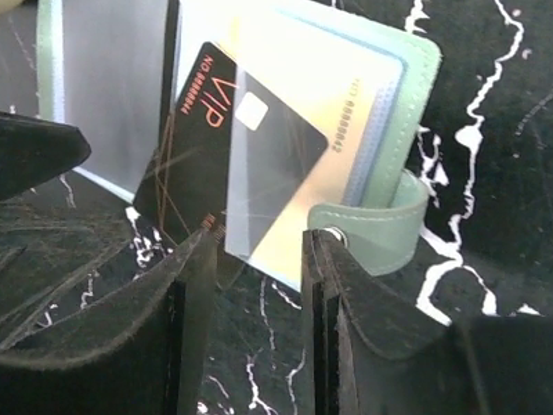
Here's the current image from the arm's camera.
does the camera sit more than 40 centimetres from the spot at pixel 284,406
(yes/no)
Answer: No.
